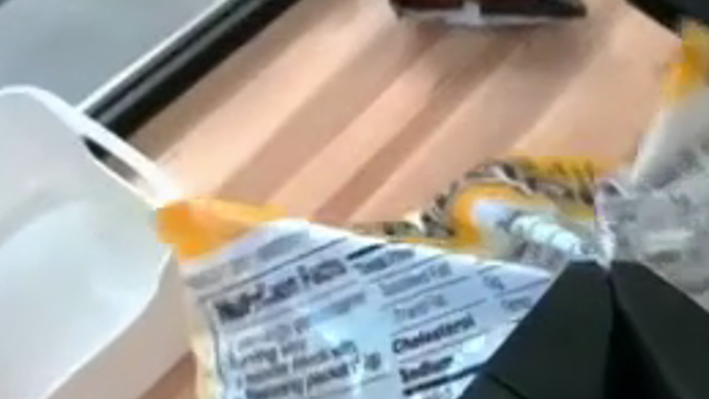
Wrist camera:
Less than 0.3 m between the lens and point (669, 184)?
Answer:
Yes
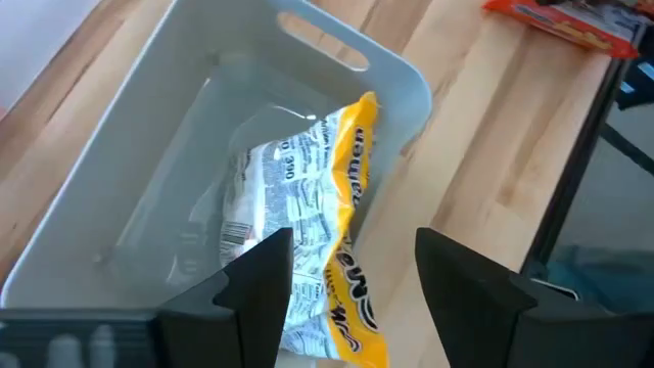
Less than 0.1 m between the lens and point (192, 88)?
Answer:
No
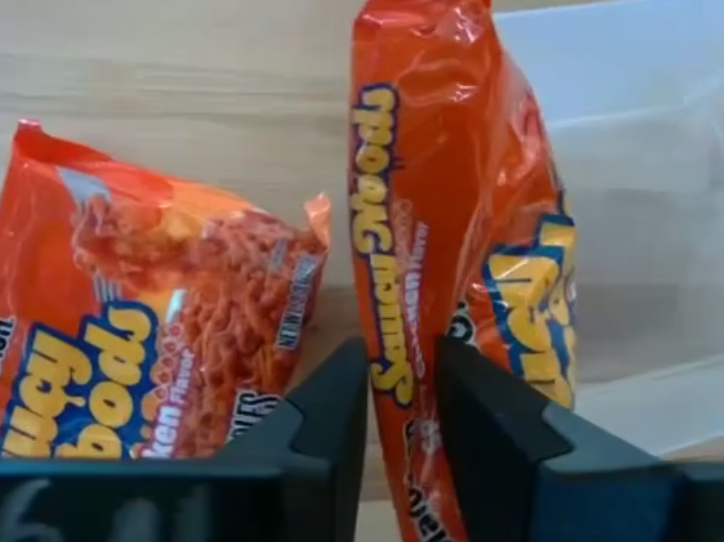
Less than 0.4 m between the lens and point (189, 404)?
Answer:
Yes
